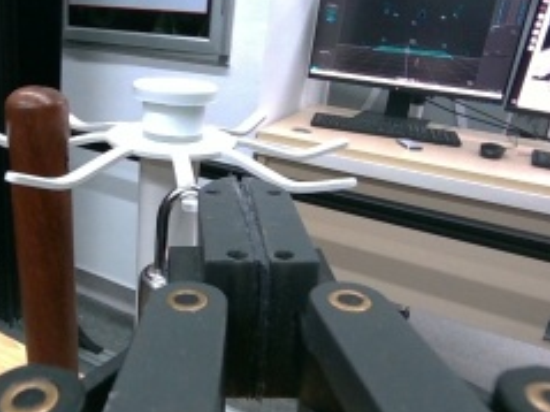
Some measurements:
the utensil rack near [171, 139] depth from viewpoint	0.153 m
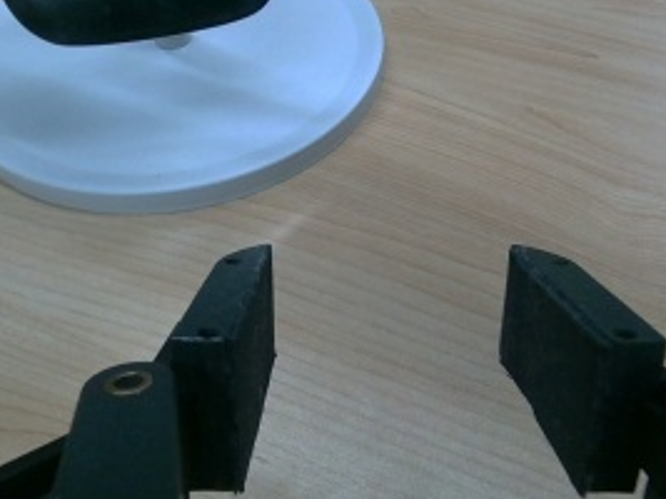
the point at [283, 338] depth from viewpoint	0.184 m
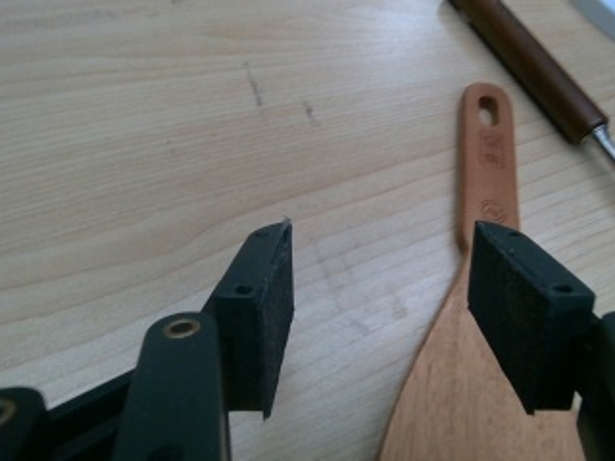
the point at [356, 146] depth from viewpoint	0.189 m
